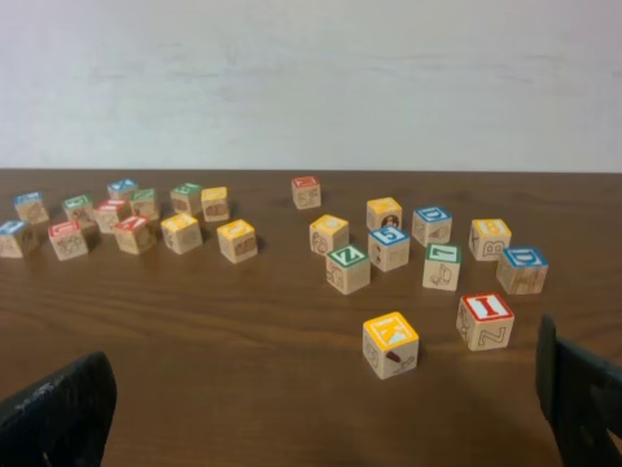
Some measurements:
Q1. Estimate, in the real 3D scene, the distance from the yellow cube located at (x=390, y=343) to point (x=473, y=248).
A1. 181 millimeters

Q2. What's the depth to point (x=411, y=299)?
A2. 373 millimeters

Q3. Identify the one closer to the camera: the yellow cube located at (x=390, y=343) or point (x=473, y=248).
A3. The yellow cube located at (x=390, y=343)

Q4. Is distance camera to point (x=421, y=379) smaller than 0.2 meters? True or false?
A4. False

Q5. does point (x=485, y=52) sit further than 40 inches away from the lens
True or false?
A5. False

